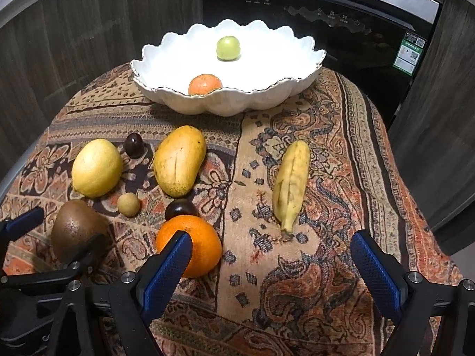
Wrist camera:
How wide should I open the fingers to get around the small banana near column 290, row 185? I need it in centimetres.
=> roughly 2.6 cm
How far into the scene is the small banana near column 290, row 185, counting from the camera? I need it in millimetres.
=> It's 176 mm away.
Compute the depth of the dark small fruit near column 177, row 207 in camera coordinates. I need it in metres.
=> About 0.162 m.
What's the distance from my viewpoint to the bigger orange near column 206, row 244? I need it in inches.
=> Close to 5.3 in.
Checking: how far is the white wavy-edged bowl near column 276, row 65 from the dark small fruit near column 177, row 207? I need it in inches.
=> It's about 11.4 in.
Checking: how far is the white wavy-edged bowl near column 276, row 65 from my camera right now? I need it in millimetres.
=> Depth: 340 mm.
